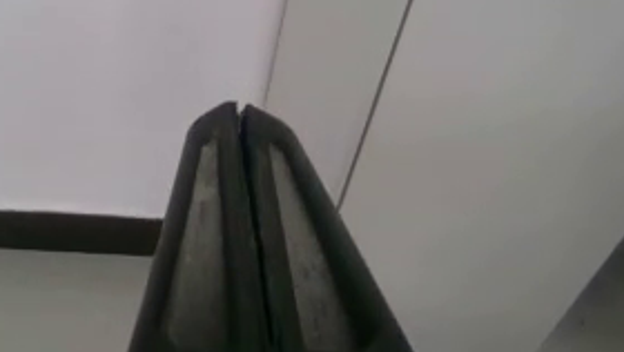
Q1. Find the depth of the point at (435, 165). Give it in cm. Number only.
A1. 53.2

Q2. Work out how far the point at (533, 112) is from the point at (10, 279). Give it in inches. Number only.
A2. 24.9

